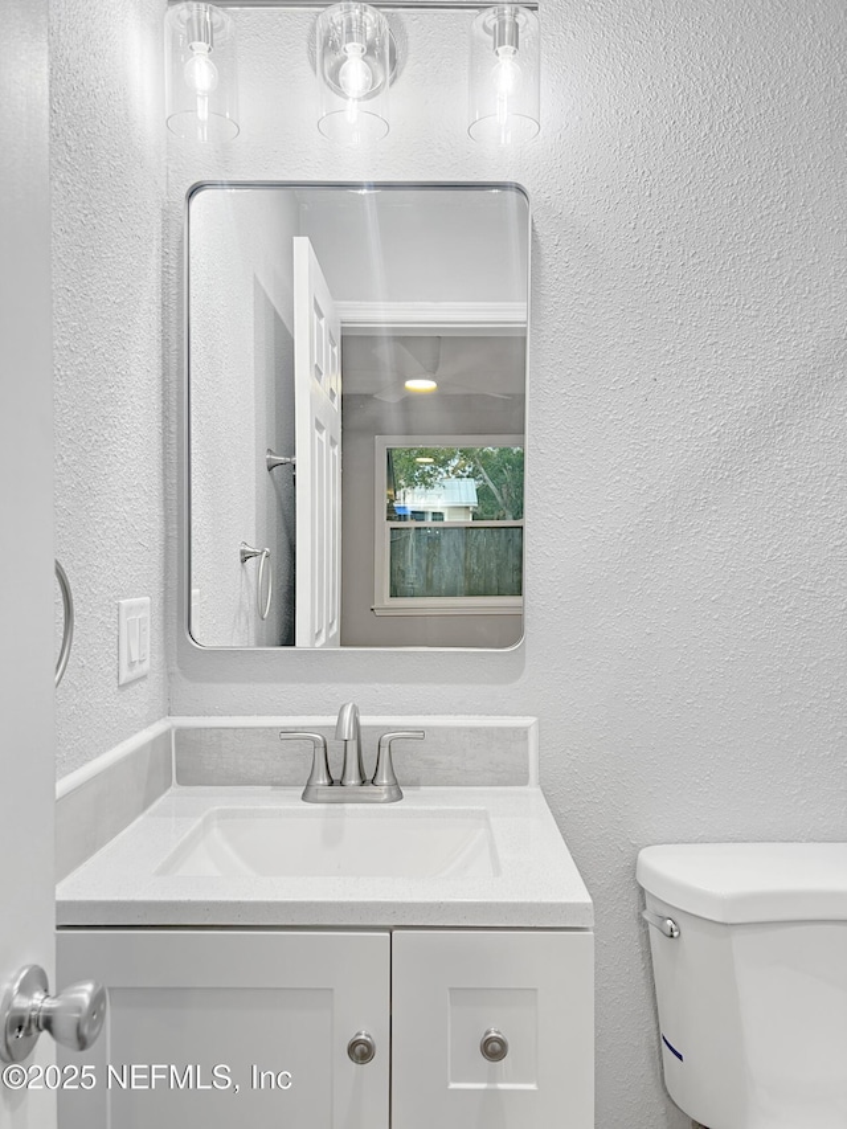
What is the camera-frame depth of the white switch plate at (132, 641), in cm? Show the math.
Edge pixels: (133, 598), (133, 682)
Real size parallel to the image plane ≈ 12.7 cm
Size in pixels = 682 - 598 = 84 px
Focal length ≈ 880 px
Distance from the camera = focal length · real size / size in pixels = 880 · 12.7 / 84 = 133.0 cm
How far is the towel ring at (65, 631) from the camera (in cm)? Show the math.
Edge pixels: (58, 561), (58, 687)
Real size parallel to the image plane ≈ 13.1 cm
Size in pixels = 687 - 561 = 126 px
Distance from the camera = focal length · real size / size in pixels = 880 · 13.1 / 126 = 91.5 cm
